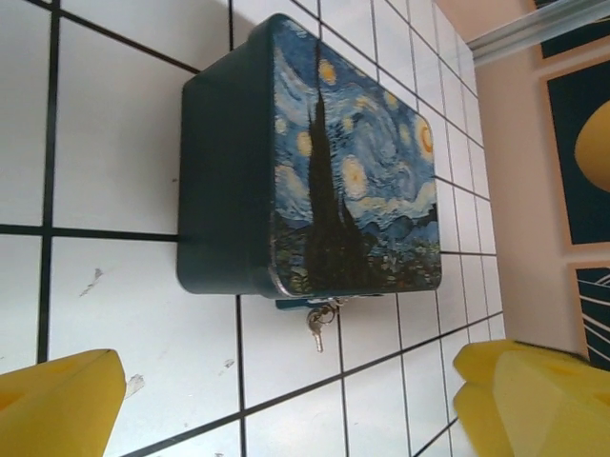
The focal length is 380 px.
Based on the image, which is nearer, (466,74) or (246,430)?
(246,430)

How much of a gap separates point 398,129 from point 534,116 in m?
0.595

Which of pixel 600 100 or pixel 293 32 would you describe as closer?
pixel 293 32

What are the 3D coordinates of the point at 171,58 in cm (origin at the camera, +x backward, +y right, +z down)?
(-20.9, -7.4, -9.6)

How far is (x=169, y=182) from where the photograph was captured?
199 millimetres

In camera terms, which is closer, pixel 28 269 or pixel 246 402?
pixel 28 269

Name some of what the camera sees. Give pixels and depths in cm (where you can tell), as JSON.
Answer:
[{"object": "small metal key", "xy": [317, 327], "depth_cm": 27.6}, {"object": "blue padlock", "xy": [297, 300]}, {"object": "starry-night box", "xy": [343, 162], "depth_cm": 19.2}]

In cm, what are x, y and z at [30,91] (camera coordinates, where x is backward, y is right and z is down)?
(-15.6, -11.4, -5.8)

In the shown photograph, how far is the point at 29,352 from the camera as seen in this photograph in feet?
0.474

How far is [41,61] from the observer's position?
160mm

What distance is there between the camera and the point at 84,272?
0.163 metres

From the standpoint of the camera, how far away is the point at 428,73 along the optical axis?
52.5 centimetres

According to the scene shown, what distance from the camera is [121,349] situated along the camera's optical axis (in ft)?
0.559

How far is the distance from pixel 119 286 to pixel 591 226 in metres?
0.732

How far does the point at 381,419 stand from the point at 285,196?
25.6 cm

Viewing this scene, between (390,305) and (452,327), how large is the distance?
162 millimetres

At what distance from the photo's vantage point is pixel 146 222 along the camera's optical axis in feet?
0.613

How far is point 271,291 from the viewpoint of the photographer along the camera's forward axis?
0.151 meters
